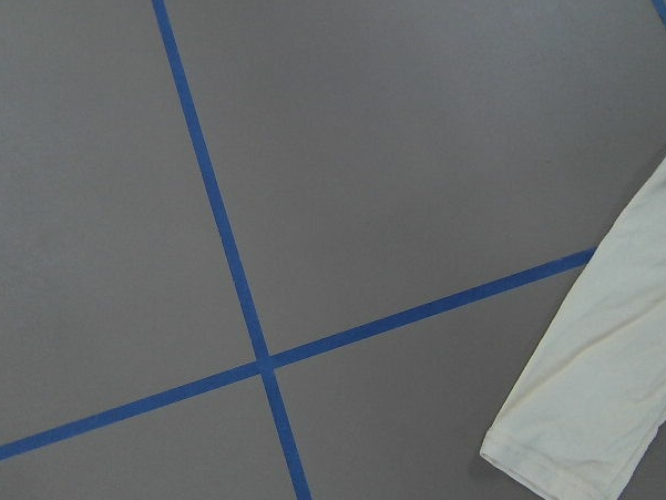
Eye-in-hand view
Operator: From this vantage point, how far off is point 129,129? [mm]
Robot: 421 millimeters or so.
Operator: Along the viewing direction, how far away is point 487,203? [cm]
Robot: That's 40.2 centimeters.
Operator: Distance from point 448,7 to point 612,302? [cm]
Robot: 27.2 centimeters or so.
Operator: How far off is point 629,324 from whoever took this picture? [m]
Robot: About 0.377 meters.
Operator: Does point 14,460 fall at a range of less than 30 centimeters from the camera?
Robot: no
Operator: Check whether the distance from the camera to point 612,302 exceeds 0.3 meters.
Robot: yes
